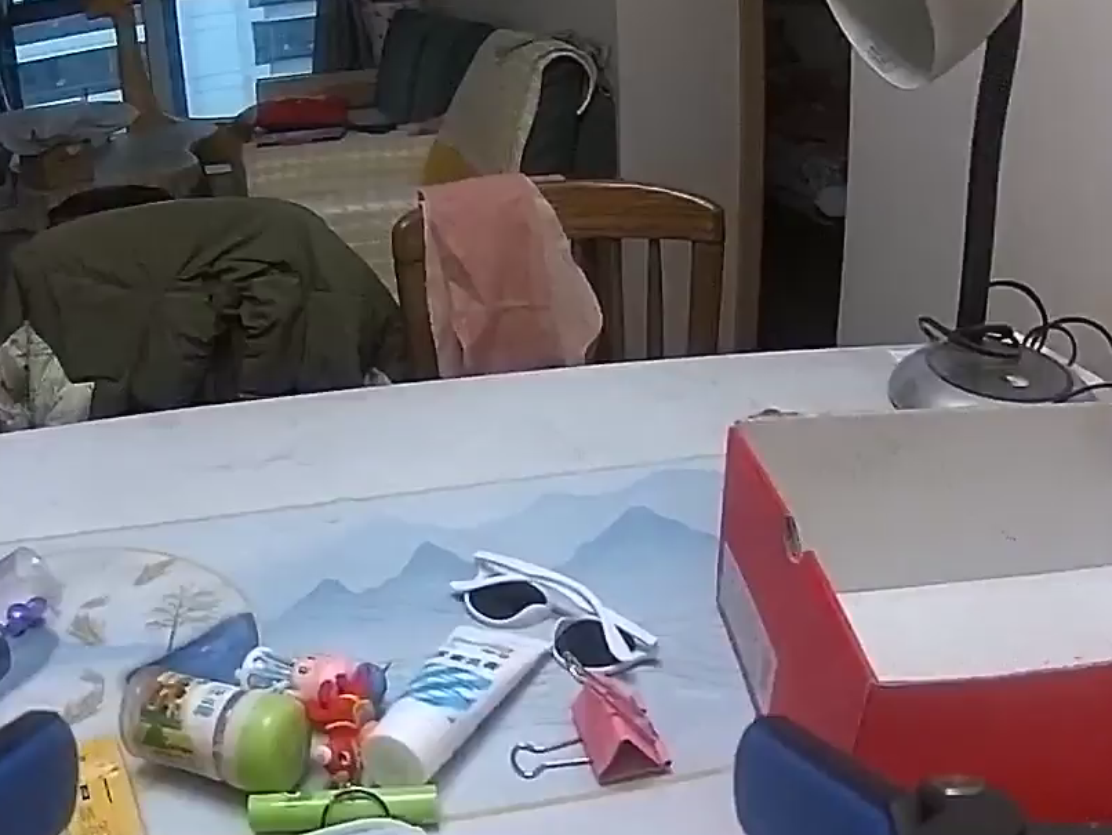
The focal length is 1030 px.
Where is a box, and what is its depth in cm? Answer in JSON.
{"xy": [1057, 603], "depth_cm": 51.5}
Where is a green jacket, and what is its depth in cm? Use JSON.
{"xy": [169, 304], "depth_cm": 147.8}
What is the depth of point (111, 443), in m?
0.808
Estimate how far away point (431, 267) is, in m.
1.351
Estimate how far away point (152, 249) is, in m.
1.461
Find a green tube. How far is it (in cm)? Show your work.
Location: (276, 816)
Edges: (247, 816), (437, 805)
Span in the image = √((437 − 247)² + (816 − 805)²) = 190 px
True span ≈ 8.3 cm
Distance = focal length × true span / span in the image = 1030 × 8.3 / 190 = 45.0 cm
